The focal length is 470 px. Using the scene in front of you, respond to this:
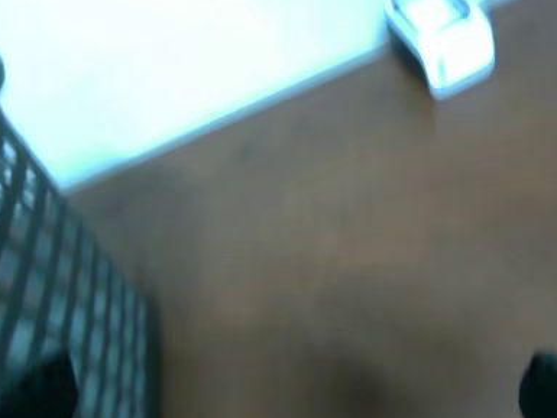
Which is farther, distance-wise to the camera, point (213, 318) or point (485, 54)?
point (485, 54)

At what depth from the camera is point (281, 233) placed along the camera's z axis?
1.627 feet

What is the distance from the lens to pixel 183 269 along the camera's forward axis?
1.672ft

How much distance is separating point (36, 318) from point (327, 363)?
21.9 cm

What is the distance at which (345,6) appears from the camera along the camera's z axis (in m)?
0.629

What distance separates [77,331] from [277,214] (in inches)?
10.03

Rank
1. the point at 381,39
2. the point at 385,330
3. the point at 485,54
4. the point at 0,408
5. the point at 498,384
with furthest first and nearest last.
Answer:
the point at 381,39 > the point at 485,54 > the point at 385,330 > the point at 498,384 > the point at 0,408

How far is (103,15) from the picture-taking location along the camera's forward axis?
1.868 ft

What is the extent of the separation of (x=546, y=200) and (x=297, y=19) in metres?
0.390

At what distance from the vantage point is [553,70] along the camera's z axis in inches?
20.45

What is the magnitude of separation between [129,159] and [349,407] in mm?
494

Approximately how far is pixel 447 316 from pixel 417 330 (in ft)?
0.089

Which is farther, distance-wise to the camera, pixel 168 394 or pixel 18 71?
pixel 18 71

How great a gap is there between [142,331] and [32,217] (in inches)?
6.05

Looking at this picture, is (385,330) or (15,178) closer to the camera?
(15,178)

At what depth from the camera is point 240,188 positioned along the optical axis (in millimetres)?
566

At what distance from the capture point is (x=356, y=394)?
0.359 meters

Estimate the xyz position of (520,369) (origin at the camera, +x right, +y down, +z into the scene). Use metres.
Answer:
(0.174, 0.115, 0.329)

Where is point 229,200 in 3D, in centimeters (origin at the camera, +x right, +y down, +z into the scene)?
(-5.8, -1.0, 56.1)

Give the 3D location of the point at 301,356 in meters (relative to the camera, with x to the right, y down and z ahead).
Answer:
(0.020, 0.124, 0.394)

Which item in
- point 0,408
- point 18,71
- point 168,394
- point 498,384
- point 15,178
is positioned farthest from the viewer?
point 18,71

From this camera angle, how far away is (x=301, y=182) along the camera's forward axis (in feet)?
1.762

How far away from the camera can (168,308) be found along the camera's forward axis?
1.572ft
